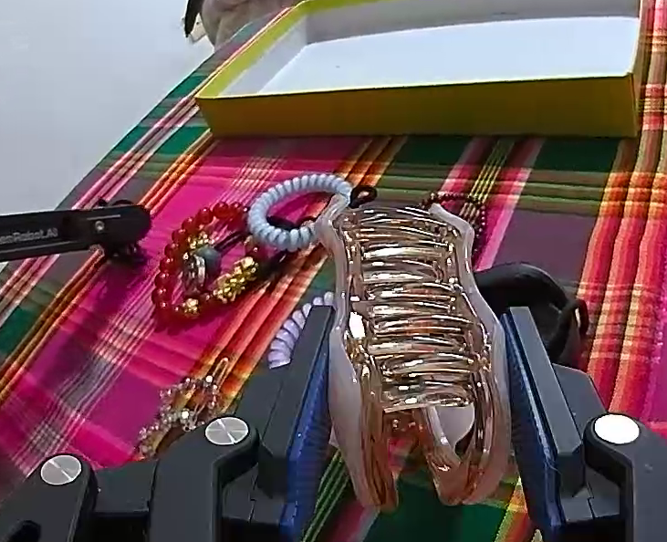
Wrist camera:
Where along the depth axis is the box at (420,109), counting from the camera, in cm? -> Roughly 27.4 cm.
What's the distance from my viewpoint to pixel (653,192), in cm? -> Roughly 20.0 cm.
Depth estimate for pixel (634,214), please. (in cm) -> Roughly 19.7 cm.
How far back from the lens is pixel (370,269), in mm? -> Roughly 121 mm.
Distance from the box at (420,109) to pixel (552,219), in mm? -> Roughly 96 mm.
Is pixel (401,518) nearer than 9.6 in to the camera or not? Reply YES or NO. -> YES.
